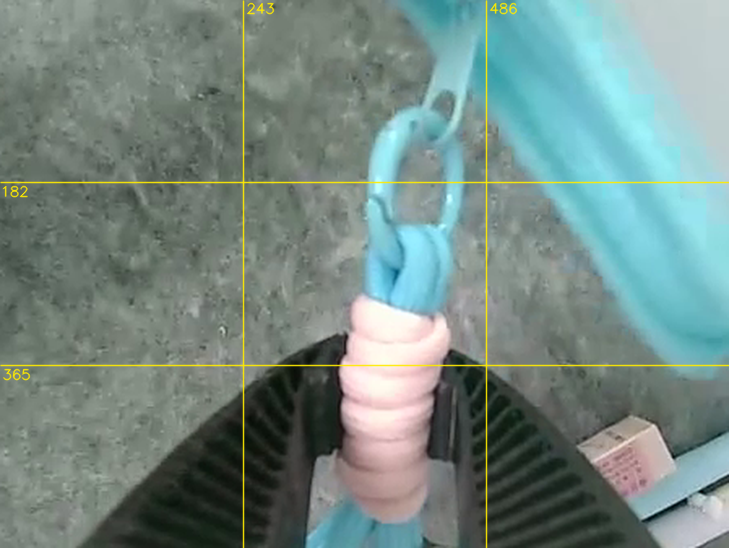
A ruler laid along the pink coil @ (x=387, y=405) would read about 0.036 m.
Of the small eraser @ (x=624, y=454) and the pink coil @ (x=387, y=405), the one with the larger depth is the small eraser.
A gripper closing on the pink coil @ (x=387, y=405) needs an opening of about 0.015 m.
